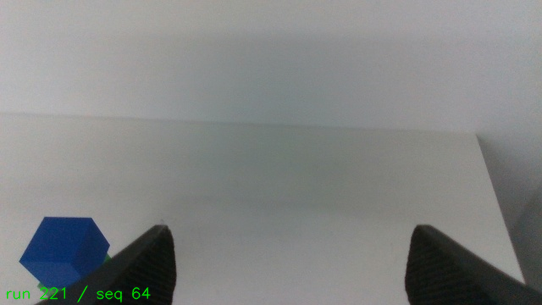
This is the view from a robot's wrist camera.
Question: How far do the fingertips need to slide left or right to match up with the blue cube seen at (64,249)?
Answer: left 18.9 cm

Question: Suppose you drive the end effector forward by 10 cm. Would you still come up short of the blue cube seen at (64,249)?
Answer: yes

